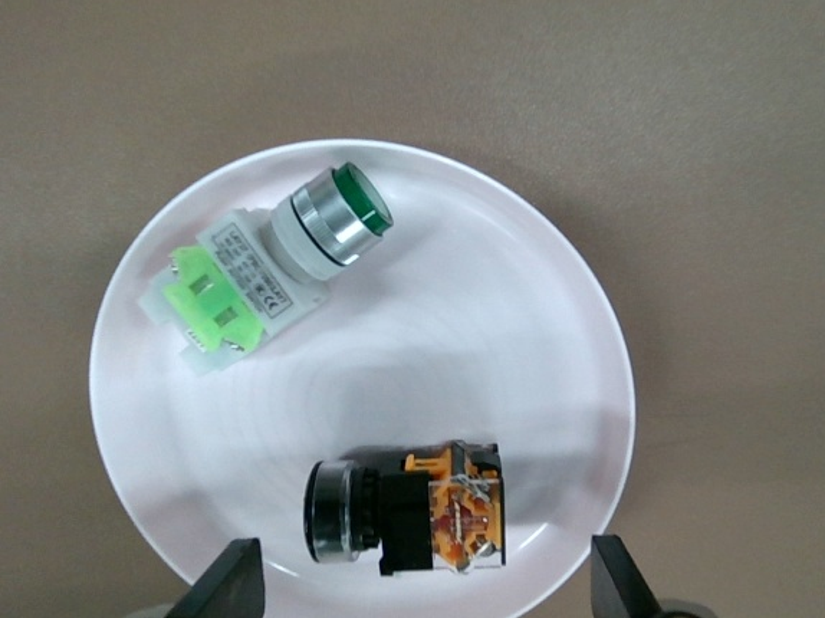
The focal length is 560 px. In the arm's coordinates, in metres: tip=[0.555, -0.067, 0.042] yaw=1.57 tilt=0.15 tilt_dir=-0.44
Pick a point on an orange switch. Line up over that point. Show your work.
Orange switch: pixel (407, 508)
Where the gripper would land: (433, 509)
Gap right in the picture ≈ -0.009 m
Gap up in the picture ≈ 0.001 m
Picture right, in the arm's axes = (cos(yaw), sin(yaw)) = (cos(1.57), sin(1.57)) = (0.001, 1.000)
Picture up, in the arm's axes = (-sin(yaw), cos(yaw)) = (-1.000, 0.001)
Move = gap right × picture right + gap up × picture up = -0.009 × (0.001, 1.000) + 0.001 × (-1.000, 0.001) = (-0.001, -0.009) m
Goal = tip + move = (0.555, -0.067) + (-0.001, -0.009) = (0.554, -0.076) m
Distance to move = √((-0.001)² + (-0.009)²) = 0.009 m
Already lined up (within 0.02 m)? 0.009 < 0.02, so yes
